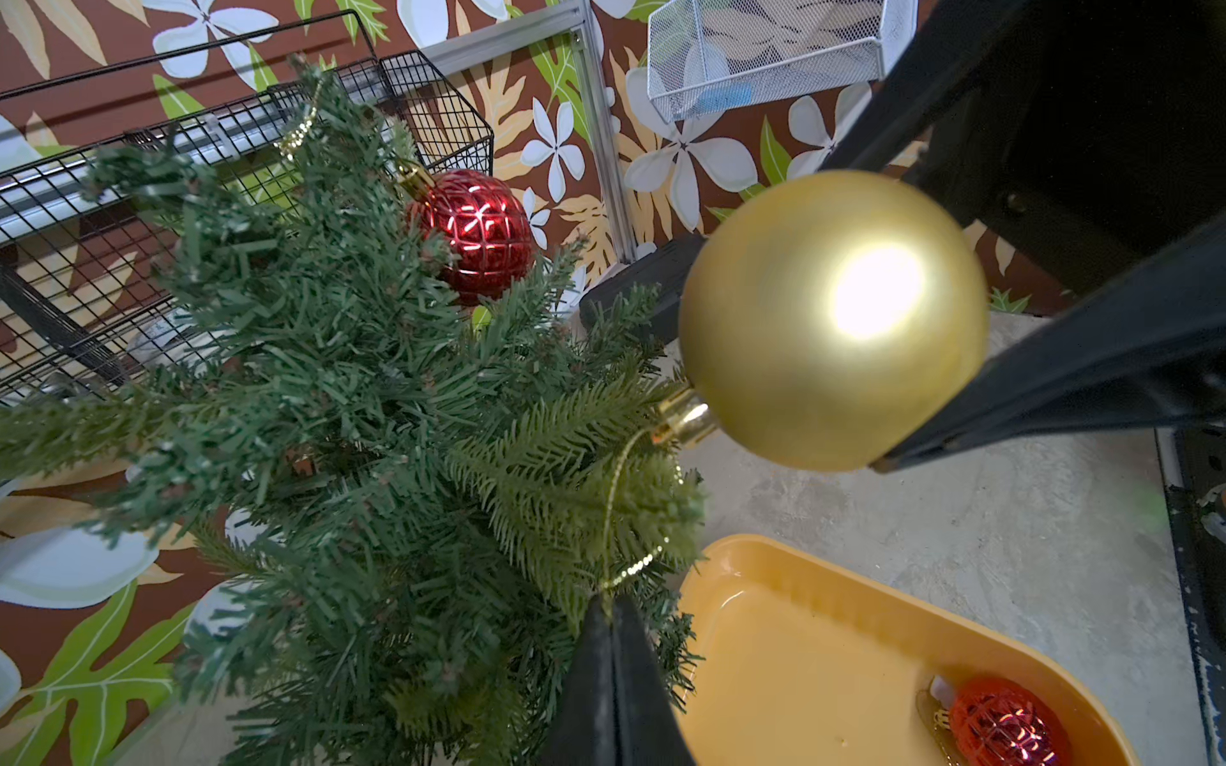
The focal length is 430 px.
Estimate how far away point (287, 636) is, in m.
0.111
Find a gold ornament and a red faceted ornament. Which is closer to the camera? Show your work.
Gold ornament: pixel (829, 318), depth ≈ 7.3 cm
Red faceted ornament: pixel (481, 228), depth ≈ 17.2 cm
Compare the depths: 7.3 < 17.2
Answer: gold ornament
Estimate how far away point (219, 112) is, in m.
0.368
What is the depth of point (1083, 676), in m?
0.290
